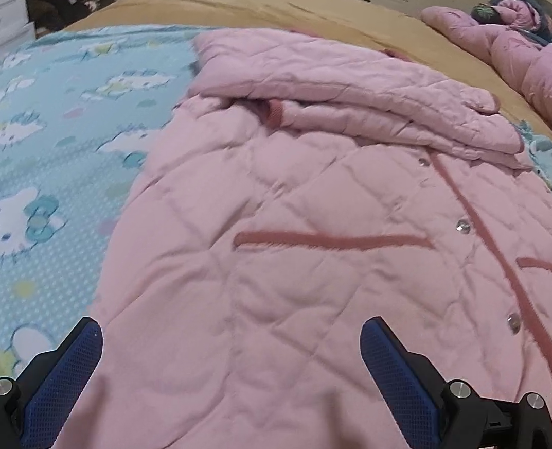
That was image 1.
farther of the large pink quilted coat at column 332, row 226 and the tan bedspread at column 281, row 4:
The tan bedspread.
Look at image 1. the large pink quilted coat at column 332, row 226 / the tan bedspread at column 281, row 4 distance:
102.4 centimetres.
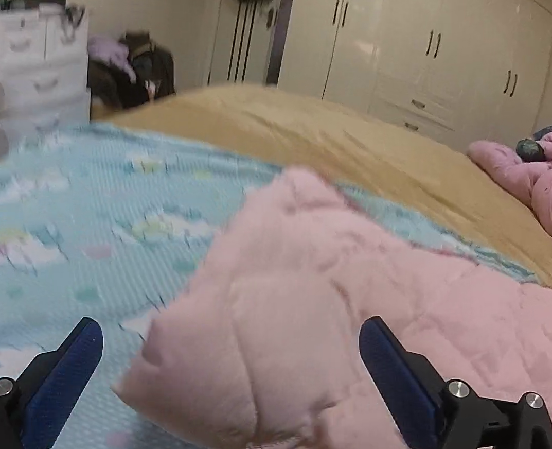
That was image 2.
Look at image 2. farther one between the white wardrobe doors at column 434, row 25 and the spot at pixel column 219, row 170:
The white wardrobe doors at column 434, row 25.
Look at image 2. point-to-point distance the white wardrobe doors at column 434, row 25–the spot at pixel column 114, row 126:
261.5 centimetres.
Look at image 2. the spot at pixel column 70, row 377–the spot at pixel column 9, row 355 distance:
18.3 centimetres.
